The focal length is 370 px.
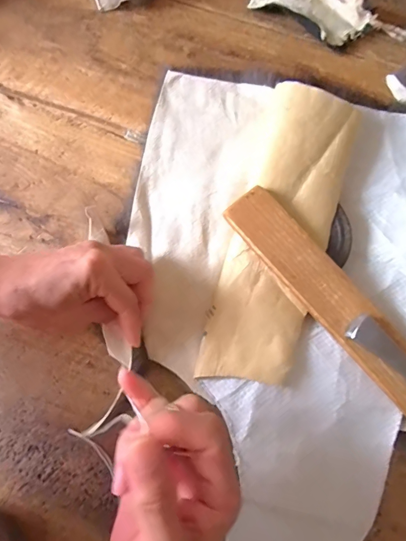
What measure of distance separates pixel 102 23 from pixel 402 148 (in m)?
0.344

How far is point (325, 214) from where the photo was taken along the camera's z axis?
348 mm

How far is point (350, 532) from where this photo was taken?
331 mm

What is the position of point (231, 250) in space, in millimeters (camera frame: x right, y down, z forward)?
(26, -20, 349)

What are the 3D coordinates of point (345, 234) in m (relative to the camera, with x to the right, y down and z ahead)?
(0.131, -0.034, 0.351)

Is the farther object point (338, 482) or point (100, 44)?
point (100, 44)

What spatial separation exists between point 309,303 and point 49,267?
0.708ft

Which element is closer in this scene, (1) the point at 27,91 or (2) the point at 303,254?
(2) the point at 303,254

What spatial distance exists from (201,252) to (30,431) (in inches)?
8.56

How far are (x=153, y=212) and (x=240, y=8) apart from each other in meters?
0.257

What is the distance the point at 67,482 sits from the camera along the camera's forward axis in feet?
1.087

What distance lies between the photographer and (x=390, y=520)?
34.7 centimetres

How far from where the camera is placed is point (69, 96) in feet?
1.225

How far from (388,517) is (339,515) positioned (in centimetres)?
5.1

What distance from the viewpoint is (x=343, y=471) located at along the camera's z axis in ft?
1.099

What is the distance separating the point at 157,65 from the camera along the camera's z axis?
1.266ft

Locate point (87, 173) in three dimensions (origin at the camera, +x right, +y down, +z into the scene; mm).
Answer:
(-117, -98, 364)

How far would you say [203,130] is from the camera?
0.374 metres

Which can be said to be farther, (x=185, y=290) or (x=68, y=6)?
(x=68, y=6)

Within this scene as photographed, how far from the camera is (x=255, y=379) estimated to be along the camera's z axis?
1.089 feet

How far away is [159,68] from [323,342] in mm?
321
